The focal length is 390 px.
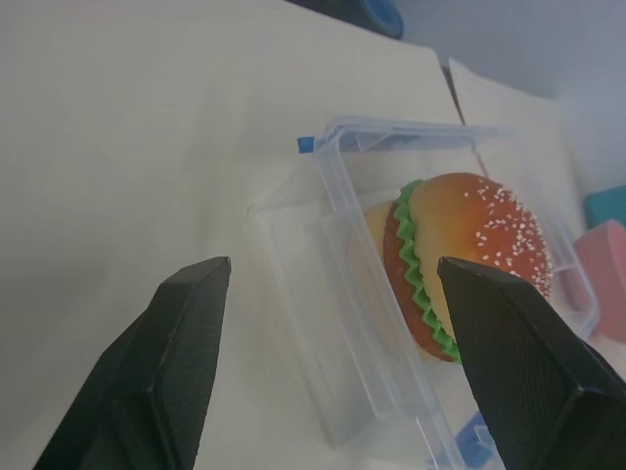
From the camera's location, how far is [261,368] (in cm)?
16.5

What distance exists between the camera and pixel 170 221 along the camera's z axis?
0.519 ft

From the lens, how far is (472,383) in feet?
0.28

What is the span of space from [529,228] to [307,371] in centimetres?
13.7

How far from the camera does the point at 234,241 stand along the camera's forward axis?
0.17m

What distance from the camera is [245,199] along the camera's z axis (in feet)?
0.60

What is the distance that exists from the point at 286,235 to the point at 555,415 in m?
0.14

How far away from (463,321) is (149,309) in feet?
0.22

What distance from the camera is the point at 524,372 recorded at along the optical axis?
0.218 feet

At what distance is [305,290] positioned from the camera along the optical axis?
0.618 feet

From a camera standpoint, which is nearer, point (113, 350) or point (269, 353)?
point (113, 350)

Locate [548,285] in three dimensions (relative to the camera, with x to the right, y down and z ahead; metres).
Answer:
(0.122, 0.025, 0.198)

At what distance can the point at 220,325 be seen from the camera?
0.09 meters

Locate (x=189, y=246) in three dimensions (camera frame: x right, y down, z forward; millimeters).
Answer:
(-51, 4, 160)

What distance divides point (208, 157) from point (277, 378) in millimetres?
104

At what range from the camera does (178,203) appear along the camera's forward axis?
6.40 inches

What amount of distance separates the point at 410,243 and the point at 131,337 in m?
0.15

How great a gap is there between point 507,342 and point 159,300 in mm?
65

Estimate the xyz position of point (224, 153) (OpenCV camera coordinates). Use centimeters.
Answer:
(-4.2, -4.0, 18.3)

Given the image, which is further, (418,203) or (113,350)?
(418,203)
